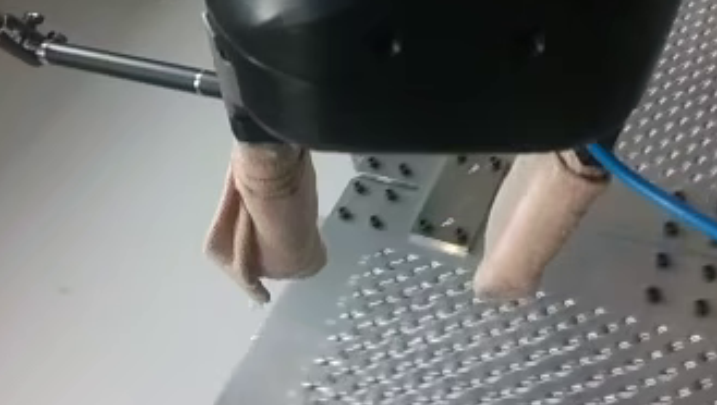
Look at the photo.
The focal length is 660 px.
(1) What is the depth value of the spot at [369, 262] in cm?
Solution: ~52 centimeters.
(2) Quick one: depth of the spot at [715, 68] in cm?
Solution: ~58 centimeters.
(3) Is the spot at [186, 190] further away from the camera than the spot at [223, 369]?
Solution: Yes.
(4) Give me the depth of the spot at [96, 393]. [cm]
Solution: ~129 centimeters.
